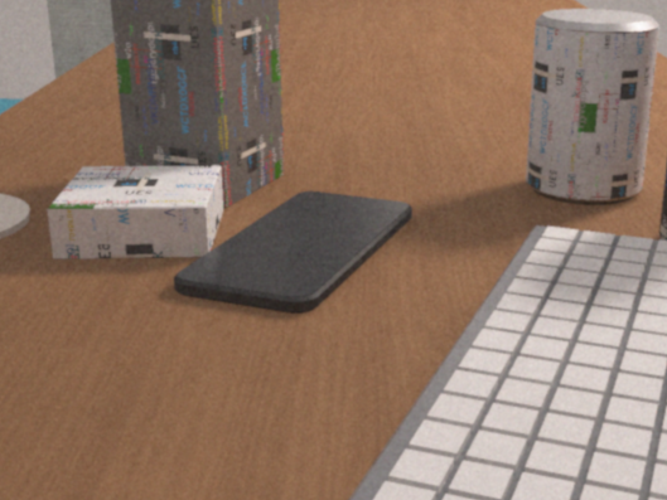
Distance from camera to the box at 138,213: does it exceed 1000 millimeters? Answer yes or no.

No

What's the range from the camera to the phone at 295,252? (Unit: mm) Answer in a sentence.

The distance between the lens and the phone at 295,252 is 501 millimeters.

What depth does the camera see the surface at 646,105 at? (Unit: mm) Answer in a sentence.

The estimated depth of the surface at 646,105 from the camera is 580 millimeters.

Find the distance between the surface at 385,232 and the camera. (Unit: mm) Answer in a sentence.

The depth of the surface at 385,232 is 531 millimeters.

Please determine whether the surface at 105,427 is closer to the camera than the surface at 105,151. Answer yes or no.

Yes

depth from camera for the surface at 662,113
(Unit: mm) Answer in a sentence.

The camera's distance to the surface at 662,113 comes out to 824 millimeters.

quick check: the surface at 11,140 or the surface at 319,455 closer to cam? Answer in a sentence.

Between the surface at 11,140 and the surface at 319,455, the one closer to the camera is the surface at 319,455.

